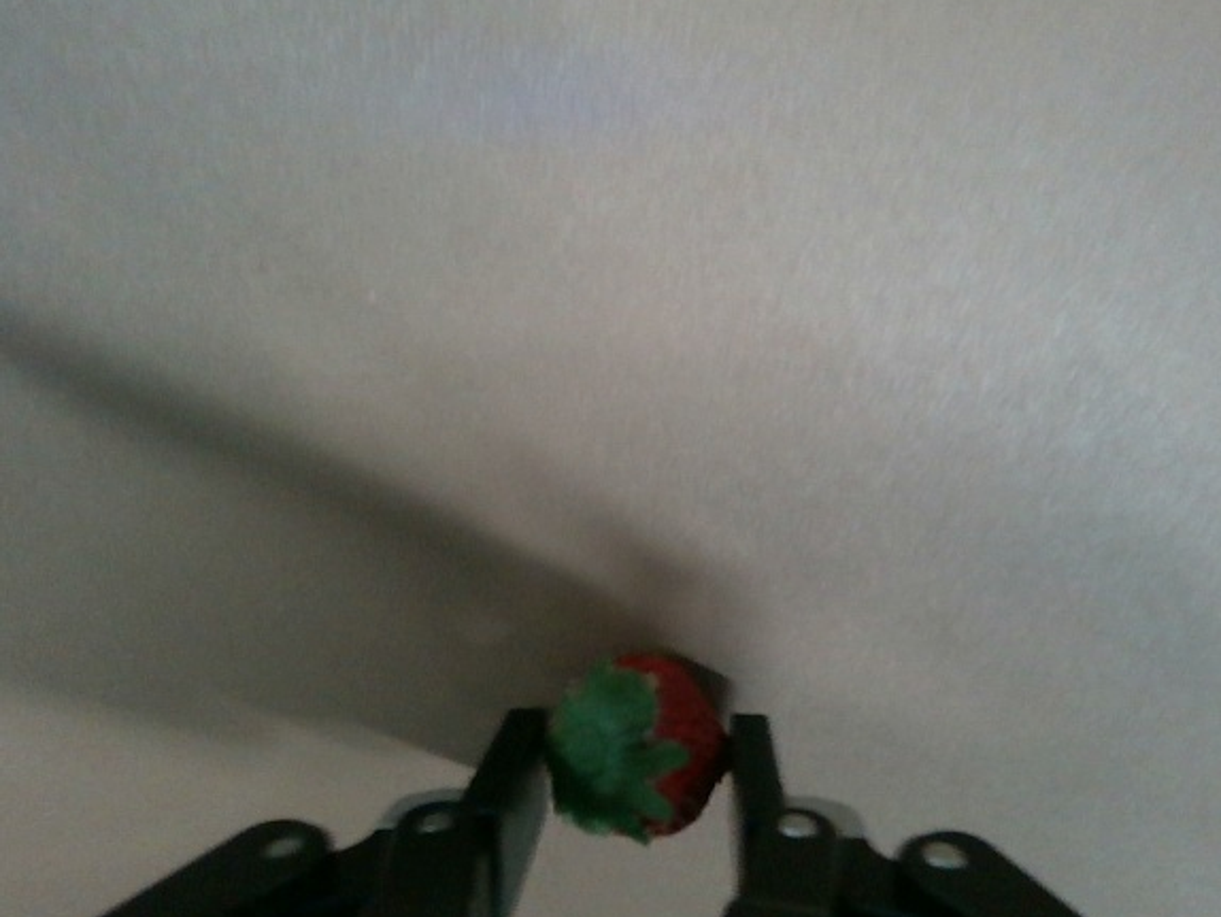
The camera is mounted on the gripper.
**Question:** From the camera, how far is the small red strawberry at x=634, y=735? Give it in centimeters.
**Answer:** 13.9 centimeters

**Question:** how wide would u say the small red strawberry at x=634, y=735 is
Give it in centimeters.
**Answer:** 3.1 centimeters

